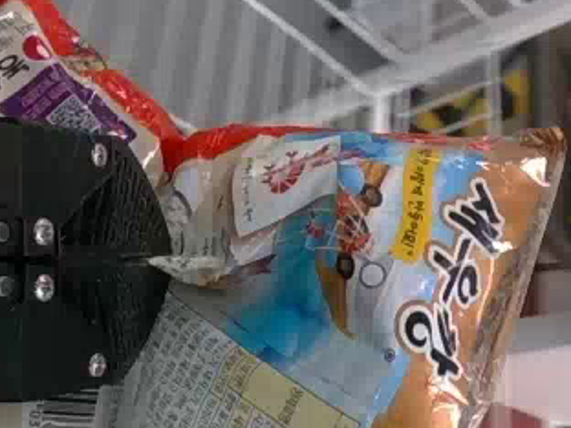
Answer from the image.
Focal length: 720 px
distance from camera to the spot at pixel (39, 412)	17 cm.
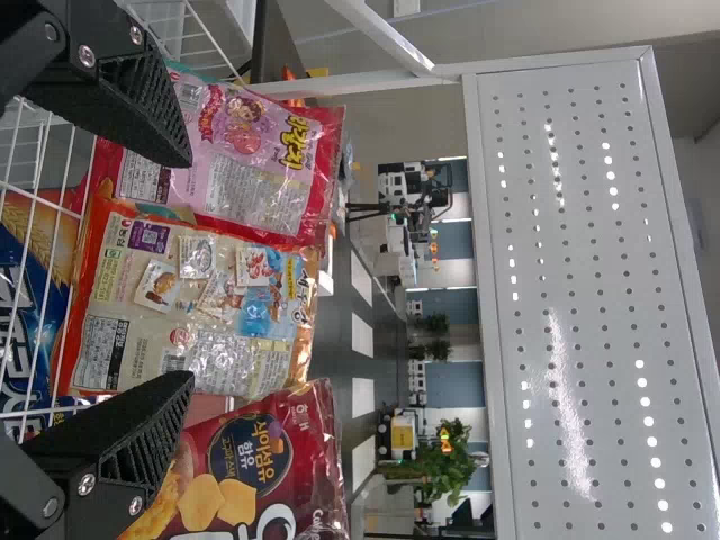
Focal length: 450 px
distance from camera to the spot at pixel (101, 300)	36 cm.
